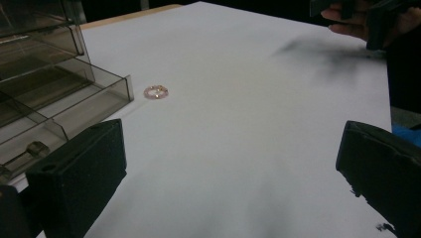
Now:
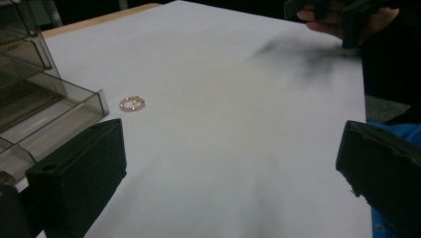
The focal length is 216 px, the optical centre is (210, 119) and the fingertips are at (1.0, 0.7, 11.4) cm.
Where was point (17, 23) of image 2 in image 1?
[57, 10]
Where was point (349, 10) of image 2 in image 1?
[376, 8]
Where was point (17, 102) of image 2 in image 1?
[50, 84]
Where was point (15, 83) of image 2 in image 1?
[47, 68]
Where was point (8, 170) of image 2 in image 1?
[43, 141]
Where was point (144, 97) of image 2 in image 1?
[167, 86]
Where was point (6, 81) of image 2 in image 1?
[38, 66]
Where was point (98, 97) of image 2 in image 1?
[126, 82]
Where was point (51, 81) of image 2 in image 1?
[81, 67]
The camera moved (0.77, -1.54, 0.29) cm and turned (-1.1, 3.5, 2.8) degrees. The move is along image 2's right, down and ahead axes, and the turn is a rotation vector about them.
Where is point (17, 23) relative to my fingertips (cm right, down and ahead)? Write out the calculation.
Match in image 1: (57, 10)
Lens distortion: small, but the shift is too small to rely on once the turn is undone
Estimated depth ≈ 18.6 cm
Right of the camera ≈ -16.8 cm
Down from the camera ≈ -8.3 cm
From the fingertips = (right, down, depth) - fingertips = (-16.8, -8.3, 18.6) - (1.0, 0.7, 11.4) = (-17.8, -9.0, 7.2) cm
Is that point where the fingertips would close? no
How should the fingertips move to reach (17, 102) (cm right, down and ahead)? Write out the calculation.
Match in image 1: (50, 84)
Lens distortion: small
Corrected for the turn = (50, 84) rotated by (1.1, -3.5, -2.8) degrees = (26, 86)
Shift in y = 86 - 102 = -16 px
Pixels from centre = 86 - 119 = -33 px
Depth = (focal length × move down - pixels from centre × move ahead) / shift = (216 × (-1.54) - (-33) × 0.29) / (-16) = (-332.64 - (-9.57)) / (-16) = -323.07 / (-16) = 20.2 cm
Right of the camera ≈ -18.3 cm
Down from the camera ≈ -1.6 cm
From the fingertips = (right, down, depth) - fingertips = (-18.3, -1.6, 20.2) - (1.0, 0.7, 11.4) = (-19.3, -2.3, 8.8) cm
Is that point where the fingertips would close? no
